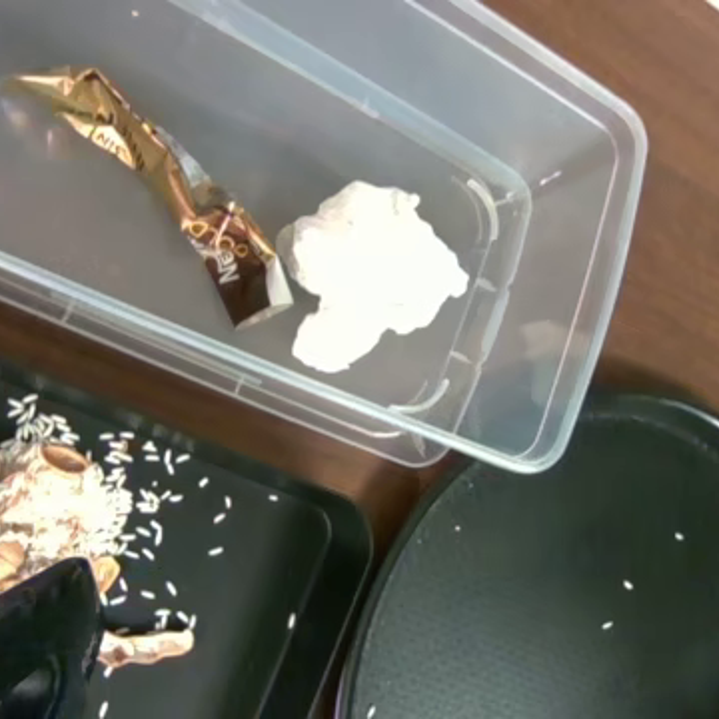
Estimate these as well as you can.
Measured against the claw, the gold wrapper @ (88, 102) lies left.
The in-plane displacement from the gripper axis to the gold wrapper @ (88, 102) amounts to 147 mm left and 49 mm up.
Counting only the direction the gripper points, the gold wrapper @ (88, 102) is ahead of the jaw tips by 236 mm.
